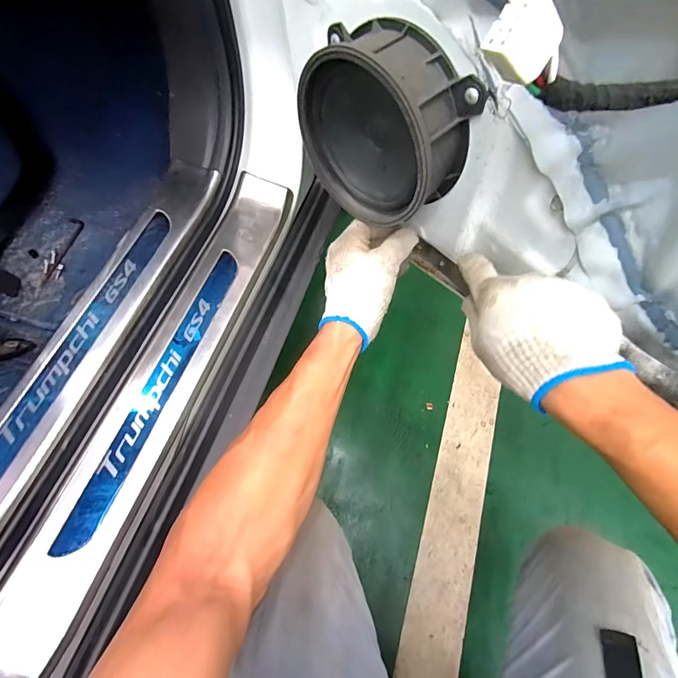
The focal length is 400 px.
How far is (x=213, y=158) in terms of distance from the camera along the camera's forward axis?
541 mm

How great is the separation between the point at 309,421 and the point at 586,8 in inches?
12.67

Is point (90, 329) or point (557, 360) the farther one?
point (90, 329)

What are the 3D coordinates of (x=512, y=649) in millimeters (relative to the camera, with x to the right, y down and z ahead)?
(195, 347, 453)

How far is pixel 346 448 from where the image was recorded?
2.756ft

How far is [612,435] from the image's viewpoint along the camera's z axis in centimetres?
23.9

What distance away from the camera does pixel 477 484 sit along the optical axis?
79.5 centimetres

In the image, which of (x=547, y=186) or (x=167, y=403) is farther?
(x=167, y=403)

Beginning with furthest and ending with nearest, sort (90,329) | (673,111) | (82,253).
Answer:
(82,253)
(90,329)
(673,111)

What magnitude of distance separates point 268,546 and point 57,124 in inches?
31.12

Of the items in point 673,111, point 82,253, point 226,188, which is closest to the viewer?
point 673,111

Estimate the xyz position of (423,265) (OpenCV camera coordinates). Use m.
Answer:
(0.101, -0.088, 0.476)

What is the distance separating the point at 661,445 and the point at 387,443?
635 mm

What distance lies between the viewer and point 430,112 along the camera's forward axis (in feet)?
0.971

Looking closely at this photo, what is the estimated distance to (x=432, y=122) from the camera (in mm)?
300

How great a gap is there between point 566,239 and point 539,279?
6.4 cm

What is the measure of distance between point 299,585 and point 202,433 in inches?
8.12

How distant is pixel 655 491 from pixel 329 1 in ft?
1.405

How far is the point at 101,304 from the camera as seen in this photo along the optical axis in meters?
0.445

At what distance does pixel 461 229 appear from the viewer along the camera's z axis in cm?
39.5

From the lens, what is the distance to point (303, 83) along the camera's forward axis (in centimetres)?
34.6

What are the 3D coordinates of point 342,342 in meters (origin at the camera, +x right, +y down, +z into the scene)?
(0.003, 0.003, 0.366)

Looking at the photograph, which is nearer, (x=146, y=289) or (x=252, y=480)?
(x=252, y=480)
